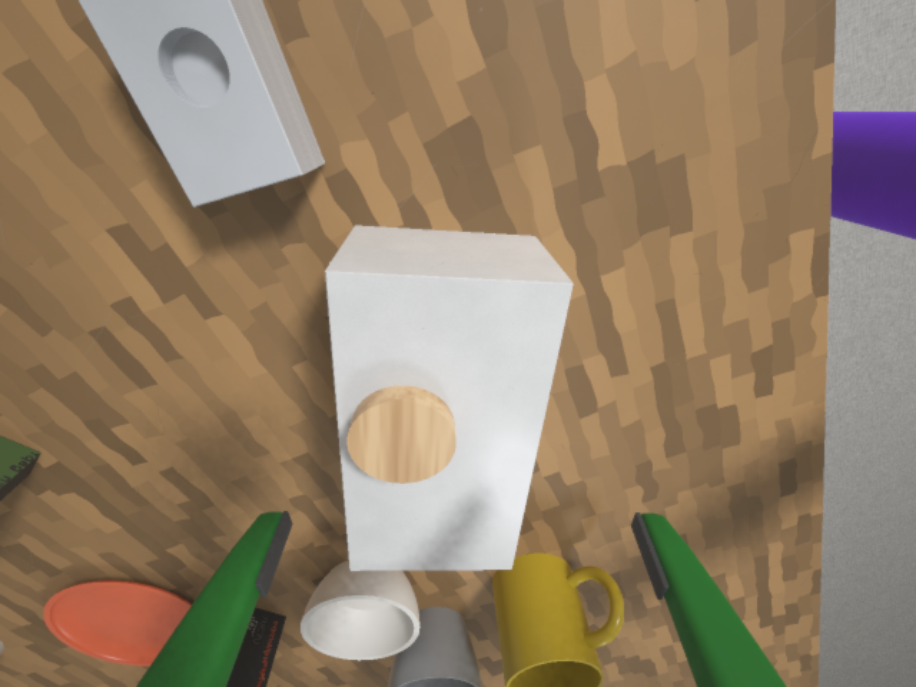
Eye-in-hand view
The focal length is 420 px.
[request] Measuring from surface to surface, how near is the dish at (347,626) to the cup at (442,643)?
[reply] 0.2 inches
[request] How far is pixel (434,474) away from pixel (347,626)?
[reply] 10.6 inches
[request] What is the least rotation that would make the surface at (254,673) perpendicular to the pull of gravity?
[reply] 90 deg
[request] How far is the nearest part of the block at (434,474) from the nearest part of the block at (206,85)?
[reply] 1.3 inches
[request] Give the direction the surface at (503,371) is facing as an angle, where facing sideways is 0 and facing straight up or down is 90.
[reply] 90 deg
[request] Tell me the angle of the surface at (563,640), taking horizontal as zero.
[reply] 90 deg
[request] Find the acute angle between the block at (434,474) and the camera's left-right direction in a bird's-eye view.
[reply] 86 deg
